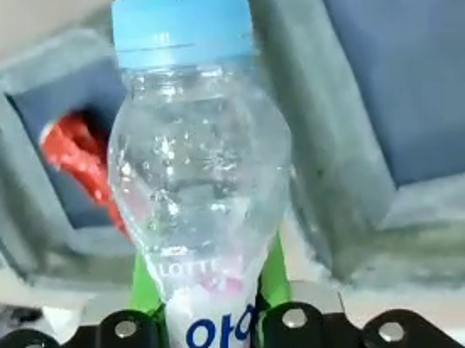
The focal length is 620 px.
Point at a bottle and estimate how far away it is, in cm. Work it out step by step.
Pixel: (202, 137)
Endpoints: (115, 197), (286, 197)
Span in pixels = 286 - 115 = 171 px
Real span: about 3.4 cm
Depth = focal length * real span / span in pixels = 620 * 3.4 / 171 = 12.3 cm
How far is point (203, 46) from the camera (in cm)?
11.6
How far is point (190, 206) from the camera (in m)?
0.114
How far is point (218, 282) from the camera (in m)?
0.113
